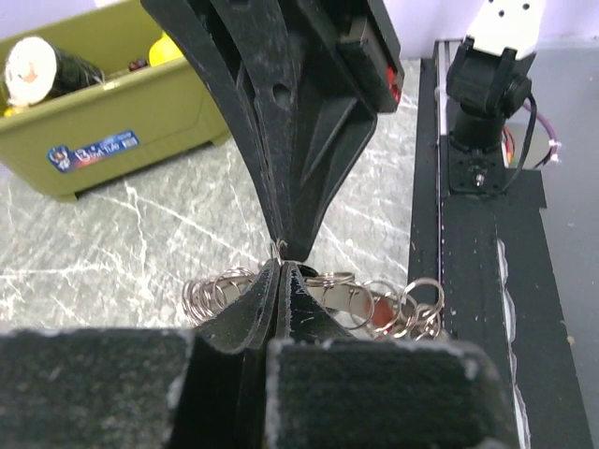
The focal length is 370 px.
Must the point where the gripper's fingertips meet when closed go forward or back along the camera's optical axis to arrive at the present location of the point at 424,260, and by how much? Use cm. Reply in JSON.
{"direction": "forward", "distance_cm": 28.4}

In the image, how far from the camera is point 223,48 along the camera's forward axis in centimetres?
12.7

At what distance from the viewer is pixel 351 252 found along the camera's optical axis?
45.3 centimetres

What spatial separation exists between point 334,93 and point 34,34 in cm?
68.4

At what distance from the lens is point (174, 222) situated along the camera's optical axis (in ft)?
1.73

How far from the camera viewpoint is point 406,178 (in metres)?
0.51

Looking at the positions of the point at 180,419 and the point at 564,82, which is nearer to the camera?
the point at 180,419

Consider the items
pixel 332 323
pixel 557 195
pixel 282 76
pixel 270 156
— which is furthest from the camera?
pixel 557 195

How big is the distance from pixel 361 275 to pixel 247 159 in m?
0.31

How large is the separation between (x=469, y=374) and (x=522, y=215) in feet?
1.59

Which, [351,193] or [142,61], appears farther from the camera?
[142,61]

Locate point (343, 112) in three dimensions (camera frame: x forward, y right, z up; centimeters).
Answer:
(15.8, 1.9, 4.9)

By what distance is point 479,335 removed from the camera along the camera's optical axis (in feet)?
1.21

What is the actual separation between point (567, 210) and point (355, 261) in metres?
0.26

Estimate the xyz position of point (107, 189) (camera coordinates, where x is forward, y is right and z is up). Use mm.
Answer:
(590, -310, 61)

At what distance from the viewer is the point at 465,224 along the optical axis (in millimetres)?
448

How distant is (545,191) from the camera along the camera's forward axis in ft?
1.51

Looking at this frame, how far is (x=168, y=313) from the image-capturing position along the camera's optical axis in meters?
0.44

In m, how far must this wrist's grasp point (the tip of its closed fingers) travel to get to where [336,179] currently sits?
0.05

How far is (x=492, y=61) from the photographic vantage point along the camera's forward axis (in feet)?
1.30

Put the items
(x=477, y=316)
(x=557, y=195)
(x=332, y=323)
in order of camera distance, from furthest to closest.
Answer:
(x=557, y=195)
(x=477, y=316)
(x=332, y=323)

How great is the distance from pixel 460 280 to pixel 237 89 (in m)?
0.36

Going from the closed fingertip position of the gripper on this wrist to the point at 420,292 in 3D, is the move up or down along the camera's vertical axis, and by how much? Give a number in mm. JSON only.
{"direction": "down", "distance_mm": 56}

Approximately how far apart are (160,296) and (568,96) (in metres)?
0.66

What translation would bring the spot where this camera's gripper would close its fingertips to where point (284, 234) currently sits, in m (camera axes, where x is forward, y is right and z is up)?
(0.013, 0.000, 0.014)

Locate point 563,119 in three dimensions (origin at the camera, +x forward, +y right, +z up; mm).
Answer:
(529, 388, 157)

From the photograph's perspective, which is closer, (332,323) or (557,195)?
(332,323)
